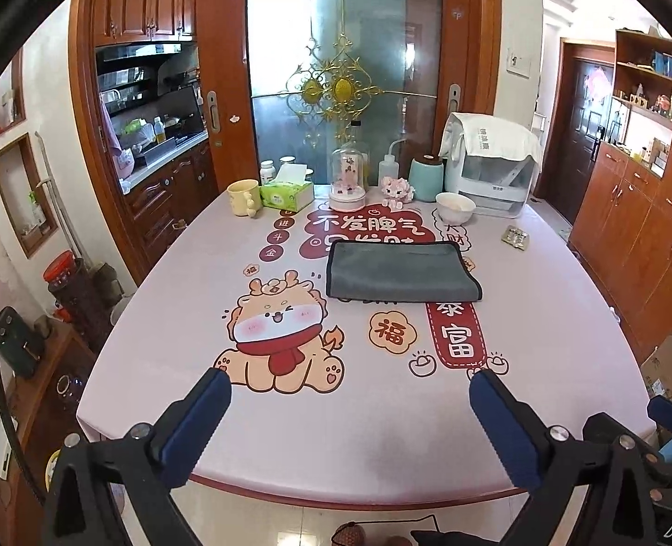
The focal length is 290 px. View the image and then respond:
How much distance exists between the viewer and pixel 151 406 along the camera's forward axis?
13.77 inches

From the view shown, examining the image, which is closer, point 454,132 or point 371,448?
point 371,448

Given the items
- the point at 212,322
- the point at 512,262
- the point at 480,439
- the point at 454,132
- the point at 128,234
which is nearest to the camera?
the point at 480,439

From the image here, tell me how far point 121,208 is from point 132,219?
0.13 metres

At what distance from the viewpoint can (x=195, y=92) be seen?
176.9cm

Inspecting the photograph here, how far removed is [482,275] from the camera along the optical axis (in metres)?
0.57

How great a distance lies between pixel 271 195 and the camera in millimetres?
796

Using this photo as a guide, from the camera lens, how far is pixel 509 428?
6.9cm

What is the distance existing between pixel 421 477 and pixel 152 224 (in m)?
1.80

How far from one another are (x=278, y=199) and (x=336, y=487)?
72.2 cm

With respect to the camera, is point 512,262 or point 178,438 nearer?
point 178,438

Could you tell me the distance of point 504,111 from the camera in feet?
2.32

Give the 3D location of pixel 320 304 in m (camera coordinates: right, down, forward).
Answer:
(-0.028, 0.057, 0.520)

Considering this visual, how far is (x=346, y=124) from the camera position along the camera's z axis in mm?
842

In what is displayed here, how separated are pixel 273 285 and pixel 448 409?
1.294 feet

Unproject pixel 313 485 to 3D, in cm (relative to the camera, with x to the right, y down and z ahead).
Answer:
(-3.1, 26.0, 27.9)

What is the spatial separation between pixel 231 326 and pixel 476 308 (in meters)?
0.46

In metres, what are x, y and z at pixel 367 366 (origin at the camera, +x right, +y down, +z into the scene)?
(0.048, 0.141, 0.416)

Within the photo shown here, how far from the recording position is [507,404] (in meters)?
0.08

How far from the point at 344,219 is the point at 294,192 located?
15.7 cm

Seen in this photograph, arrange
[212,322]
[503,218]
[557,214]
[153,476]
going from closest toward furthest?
[153,476] < [212,322] < [503,218] < [557,214]

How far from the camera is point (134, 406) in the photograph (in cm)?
34.6

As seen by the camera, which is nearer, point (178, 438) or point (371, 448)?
point (178, 438)
